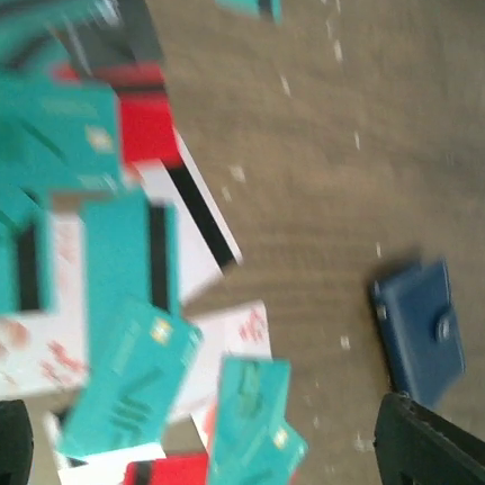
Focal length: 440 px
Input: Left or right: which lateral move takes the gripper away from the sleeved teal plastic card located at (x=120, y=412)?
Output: right
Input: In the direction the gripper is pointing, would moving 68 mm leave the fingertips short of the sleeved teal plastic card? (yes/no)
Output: Yes
